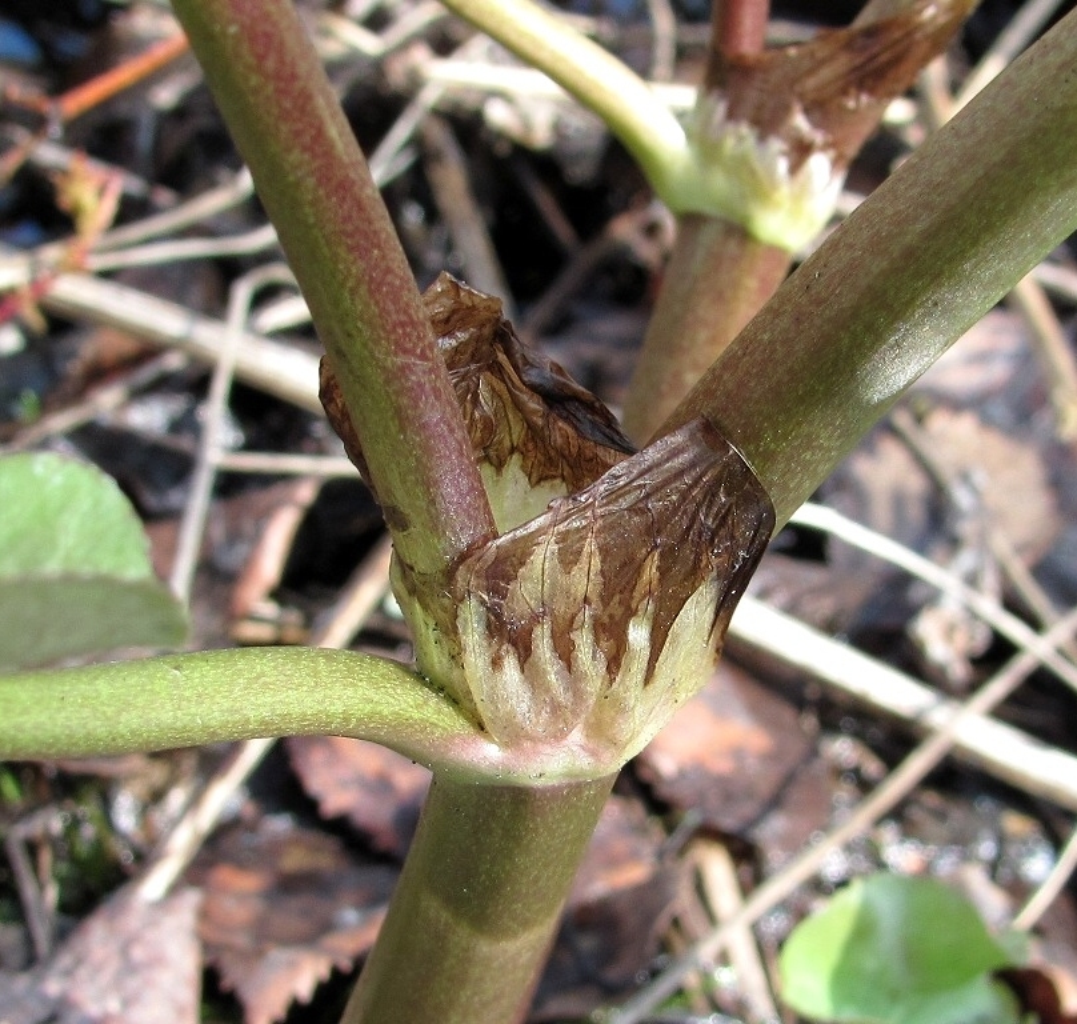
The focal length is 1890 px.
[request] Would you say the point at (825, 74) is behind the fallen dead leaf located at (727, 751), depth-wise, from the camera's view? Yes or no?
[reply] No.
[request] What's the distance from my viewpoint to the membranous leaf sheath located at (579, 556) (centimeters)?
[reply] About 5.8 centimeters.
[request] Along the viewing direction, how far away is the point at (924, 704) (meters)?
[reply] About 0.109 meters.
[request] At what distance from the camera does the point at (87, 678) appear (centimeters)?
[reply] About 5.3 centimeters.
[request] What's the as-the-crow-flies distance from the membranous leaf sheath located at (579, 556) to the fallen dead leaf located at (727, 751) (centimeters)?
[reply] About 5.4 centimeters.
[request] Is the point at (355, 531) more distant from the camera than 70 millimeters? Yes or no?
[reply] Yes.
